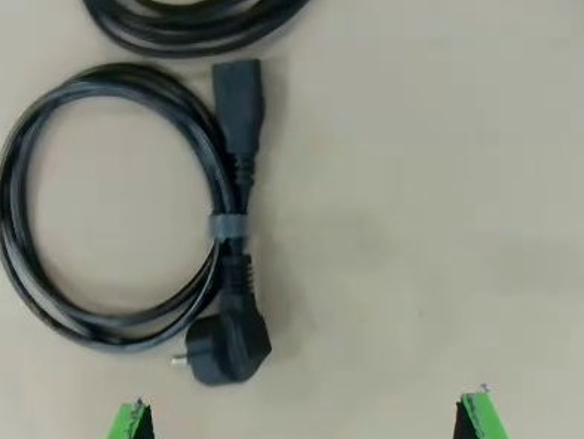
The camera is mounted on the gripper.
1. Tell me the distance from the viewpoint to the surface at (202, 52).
10.1 inches
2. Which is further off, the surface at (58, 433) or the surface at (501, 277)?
the surface at (58, 433)
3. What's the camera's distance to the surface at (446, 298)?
10.3 inches
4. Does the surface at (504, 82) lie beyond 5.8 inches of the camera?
yes
